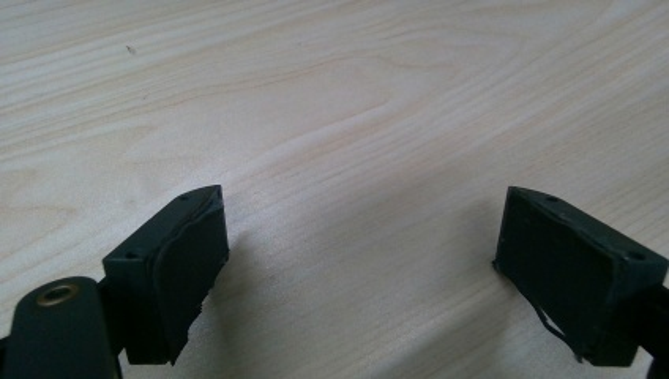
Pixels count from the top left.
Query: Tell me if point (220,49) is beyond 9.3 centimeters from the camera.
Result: Yes.
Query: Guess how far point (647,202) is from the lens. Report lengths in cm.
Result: Maybe 11.9 centimeters.
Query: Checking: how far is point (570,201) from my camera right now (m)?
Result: It's 0.120 meters away.
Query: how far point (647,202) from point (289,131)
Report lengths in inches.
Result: Close to 5.1 inches.
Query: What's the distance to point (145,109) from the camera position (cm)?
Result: Close to 13.5 centimeters.
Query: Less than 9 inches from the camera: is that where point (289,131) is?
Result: Yes.
